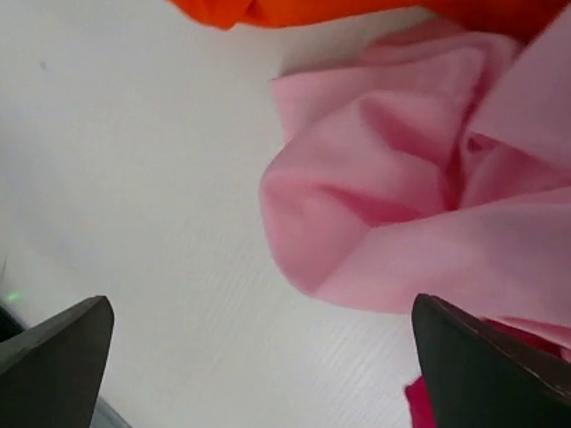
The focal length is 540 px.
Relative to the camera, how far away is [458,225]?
0.16 metres

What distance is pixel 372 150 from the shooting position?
0.664 ft

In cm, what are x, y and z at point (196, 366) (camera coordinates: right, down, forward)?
(-6.6, 11.3, 39.0)

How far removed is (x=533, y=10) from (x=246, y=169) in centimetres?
16.4

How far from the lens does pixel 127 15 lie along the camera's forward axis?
308mm

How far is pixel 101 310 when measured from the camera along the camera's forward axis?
0.456 feet

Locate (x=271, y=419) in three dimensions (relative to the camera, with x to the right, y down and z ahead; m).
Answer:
(-0.010, 0.143, 0.368)

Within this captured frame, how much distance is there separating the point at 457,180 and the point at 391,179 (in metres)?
0.03

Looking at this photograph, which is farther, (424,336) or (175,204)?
(175,204)

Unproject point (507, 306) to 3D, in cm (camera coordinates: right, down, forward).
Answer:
(6.5, 2.7, 15.8)

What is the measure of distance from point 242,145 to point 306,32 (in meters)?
0.07

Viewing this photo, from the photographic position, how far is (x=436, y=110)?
195 mm

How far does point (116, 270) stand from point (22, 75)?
0.15m

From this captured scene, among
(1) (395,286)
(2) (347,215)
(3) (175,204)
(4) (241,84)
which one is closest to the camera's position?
(1) (395,286)

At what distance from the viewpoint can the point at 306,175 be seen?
0.736ft

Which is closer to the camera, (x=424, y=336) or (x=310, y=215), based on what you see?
(x=424, y=336)

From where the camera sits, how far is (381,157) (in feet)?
0.66

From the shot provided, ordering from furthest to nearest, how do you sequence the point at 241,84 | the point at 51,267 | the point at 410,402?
the point at 51,267
the point at 241,84
the point at 410,402

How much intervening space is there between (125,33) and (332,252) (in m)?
0.19

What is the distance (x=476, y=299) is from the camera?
16.6 centimetres

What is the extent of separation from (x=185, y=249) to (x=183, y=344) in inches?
3.20

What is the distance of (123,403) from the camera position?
463 mm
